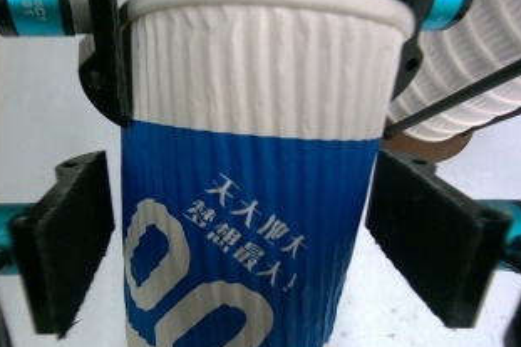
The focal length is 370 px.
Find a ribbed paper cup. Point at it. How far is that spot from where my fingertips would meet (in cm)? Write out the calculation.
Where the fingertips would meet: at (240, 213), depth: about 11.2 cm
Ribbed paper cup: at (263, 67), depth: about 5.7 cm
Ahead = object depth - fingertip depth = 5.7 - 11.2 = -5.5 cm
Right of the fingertips: about -0.1 cm
Down from the fingertips: about -2.6 cm
Straight-line distance = sqrt(ahead^2 + right^2 + down^2) = sqrt((-5.5)^2 + (-0.1)^2 + (-2.6)^2) = 6.1 cm
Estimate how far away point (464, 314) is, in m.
0.074
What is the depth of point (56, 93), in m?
0.206
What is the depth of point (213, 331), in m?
0.074
